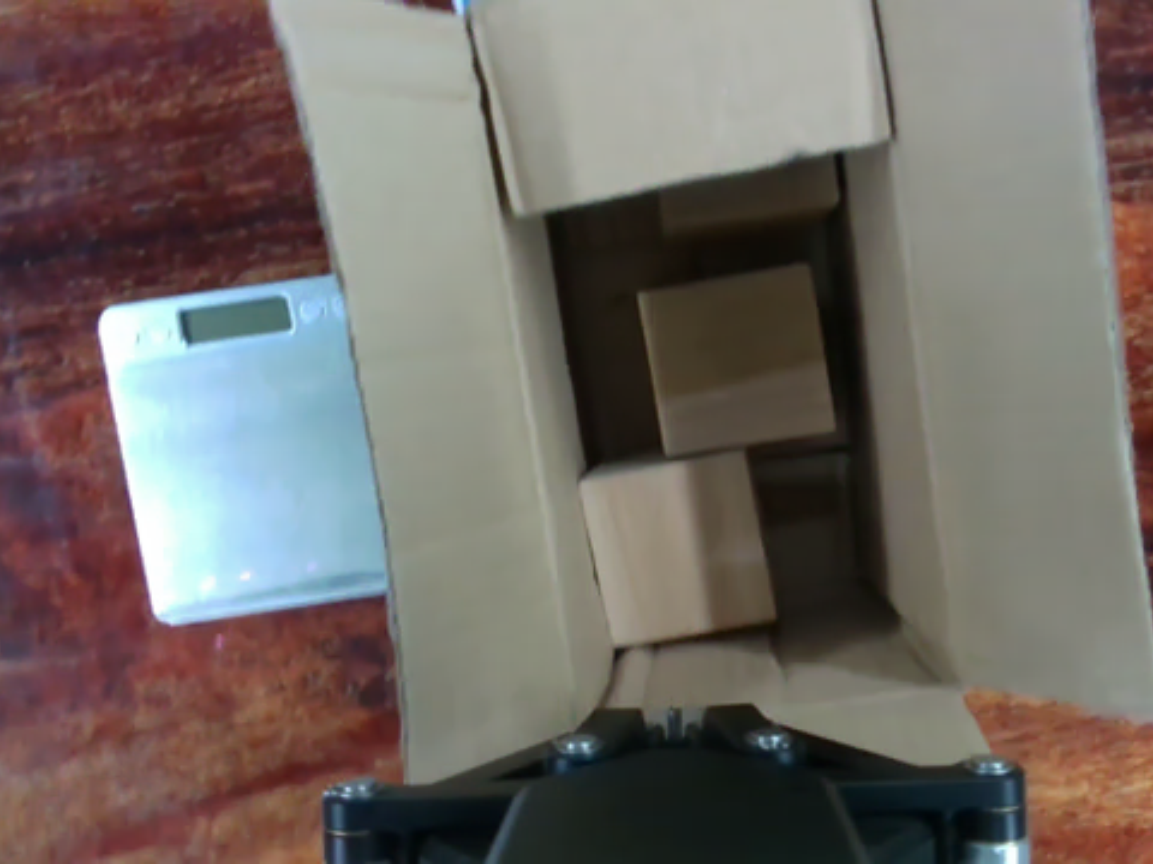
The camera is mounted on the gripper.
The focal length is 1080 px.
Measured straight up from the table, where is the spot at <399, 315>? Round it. about 0.18 m
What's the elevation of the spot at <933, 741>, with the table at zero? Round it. about 0.14 m
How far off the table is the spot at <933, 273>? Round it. about 0.14 m
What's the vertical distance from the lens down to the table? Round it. about 0.43 m
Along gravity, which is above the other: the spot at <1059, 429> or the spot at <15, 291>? the spot at <1059, 429>
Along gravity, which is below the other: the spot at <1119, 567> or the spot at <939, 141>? the spot at <939, 141>
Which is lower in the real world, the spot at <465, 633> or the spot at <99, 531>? the spot at <99, 531>
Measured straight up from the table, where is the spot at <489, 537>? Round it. about 0.16 m
